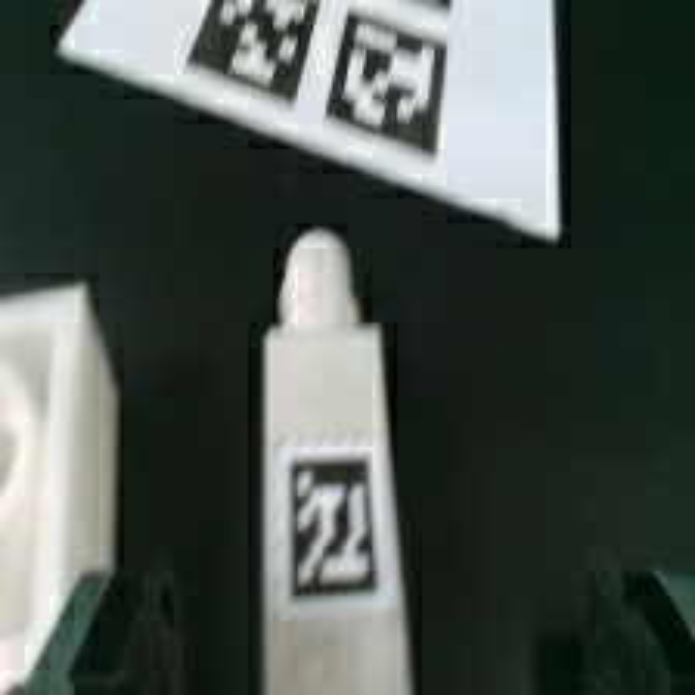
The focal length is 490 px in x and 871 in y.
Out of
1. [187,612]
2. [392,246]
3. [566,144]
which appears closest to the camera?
[187,612]

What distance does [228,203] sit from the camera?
0.626ft

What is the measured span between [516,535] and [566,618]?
0.061 feet

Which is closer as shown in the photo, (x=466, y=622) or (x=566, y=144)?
(x=466, y=622)

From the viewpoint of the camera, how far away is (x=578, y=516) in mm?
157

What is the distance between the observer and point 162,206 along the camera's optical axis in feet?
0.614

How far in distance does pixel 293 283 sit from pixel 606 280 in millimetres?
127

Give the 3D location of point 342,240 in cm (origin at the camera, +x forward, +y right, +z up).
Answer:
(18.9, -0.4, 2.2)

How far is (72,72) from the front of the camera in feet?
0.685

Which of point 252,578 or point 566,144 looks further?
point 566,144

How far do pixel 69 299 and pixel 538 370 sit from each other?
14.9 cm

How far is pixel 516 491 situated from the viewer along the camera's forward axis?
0.517 ft

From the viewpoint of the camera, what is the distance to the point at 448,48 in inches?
9.39

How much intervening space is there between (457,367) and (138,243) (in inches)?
4.67

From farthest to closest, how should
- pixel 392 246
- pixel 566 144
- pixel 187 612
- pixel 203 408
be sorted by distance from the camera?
pixel 566 144, pixel 392 246, pixel 203 408, pixel 187 612

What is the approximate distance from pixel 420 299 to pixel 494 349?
0.094 ft

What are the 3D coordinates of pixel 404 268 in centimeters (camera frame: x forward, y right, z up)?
(18.7, 2.0, 1.6)

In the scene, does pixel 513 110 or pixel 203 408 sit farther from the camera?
pixel 513 110

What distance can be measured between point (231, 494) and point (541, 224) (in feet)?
0.449

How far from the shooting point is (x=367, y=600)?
0.110m

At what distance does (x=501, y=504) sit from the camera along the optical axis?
15.6 cm

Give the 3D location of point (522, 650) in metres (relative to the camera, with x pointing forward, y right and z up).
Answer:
(0.140, 0.048, -0.049)

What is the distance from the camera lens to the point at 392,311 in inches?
7.05
